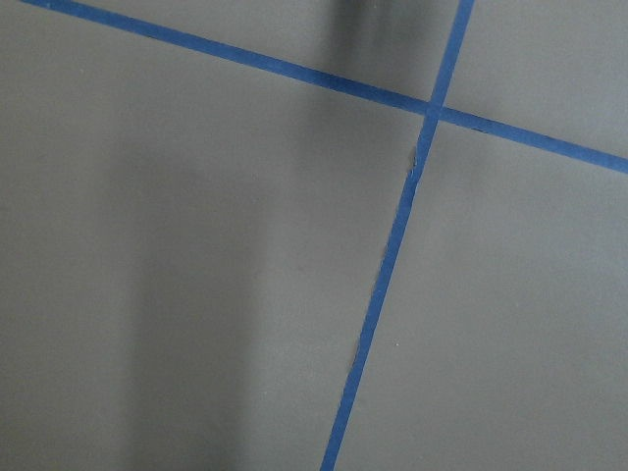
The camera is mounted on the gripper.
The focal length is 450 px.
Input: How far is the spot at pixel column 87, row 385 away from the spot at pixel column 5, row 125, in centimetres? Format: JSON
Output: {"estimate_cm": 20.4}
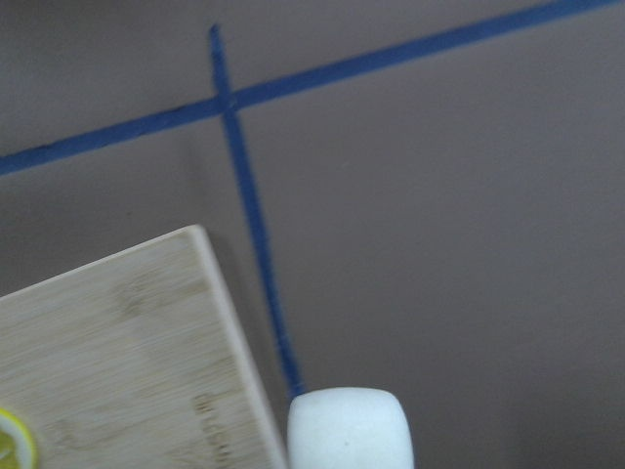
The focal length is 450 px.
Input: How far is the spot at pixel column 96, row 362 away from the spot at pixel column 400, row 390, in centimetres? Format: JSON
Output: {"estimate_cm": 16.8}
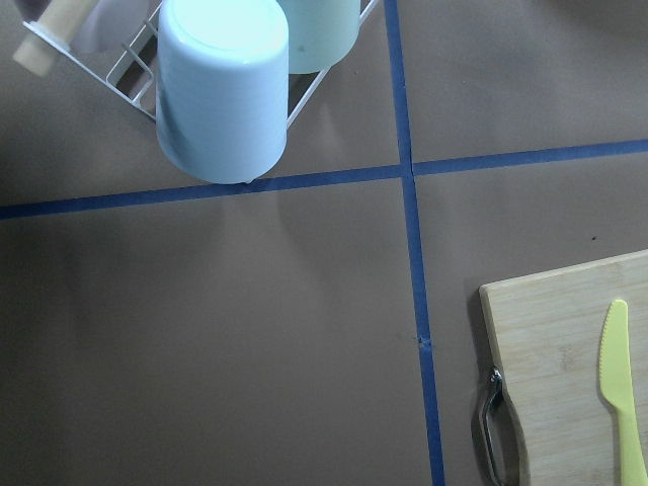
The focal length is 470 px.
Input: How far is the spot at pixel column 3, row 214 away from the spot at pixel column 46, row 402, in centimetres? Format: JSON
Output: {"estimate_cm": 14.9}
